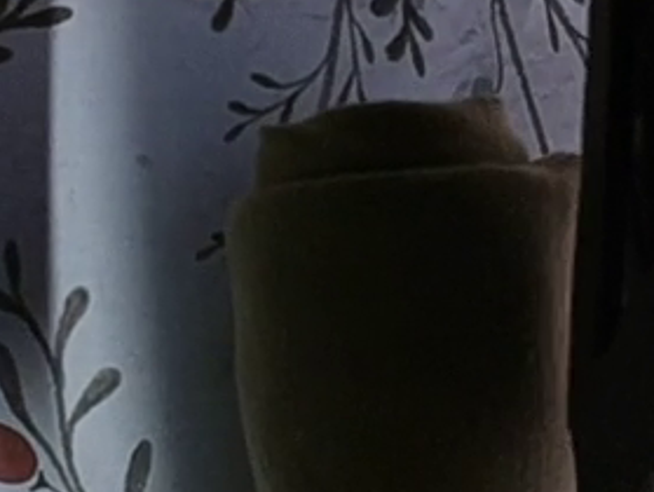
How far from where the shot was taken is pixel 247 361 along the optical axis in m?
0.08

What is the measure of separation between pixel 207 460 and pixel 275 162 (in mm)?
40

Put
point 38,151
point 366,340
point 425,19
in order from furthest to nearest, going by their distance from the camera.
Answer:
point 425,19 > point 38,151 > point 366,340

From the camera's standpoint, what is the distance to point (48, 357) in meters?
0.09

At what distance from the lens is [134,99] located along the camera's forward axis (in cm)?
9.8

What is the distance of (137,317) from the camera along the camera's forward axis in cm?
9.7

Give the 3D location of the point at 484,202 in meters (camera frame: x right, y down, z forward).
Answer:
(0.015, -0.004, 0.073)

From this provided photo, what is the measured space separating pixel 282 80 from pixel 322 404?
48mm

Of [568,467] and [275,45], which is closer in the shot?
[568,467]

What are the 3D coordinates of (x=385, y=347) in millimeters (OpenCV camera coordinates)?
(5, 9, 73)

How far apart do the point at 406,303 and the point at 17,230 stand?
50 millimetres

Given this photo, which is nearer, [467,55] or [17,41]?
[17,41]

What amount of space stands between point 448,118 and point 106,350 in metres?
0.05

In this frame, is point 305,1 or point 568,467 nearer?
point 568,467

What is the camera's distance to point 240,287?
84 millimetres

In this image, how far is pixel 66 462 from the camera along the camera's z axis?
0.302 feet

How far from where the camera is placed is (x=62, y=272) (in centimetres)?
9.4

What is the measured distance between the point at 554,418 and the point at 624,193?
0.03 meters

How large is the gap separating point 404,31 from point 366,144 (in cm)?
4.2

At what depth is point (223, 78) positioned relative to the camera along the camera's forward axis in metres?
0.10

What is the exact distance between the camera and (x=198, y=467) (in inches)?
3.85

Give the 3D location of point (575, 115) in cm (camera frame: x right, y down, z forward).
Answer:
(4.0, -2.1, 12.2)

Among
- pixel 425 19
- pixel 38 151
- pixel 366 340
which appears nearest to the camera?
pixel 366 340
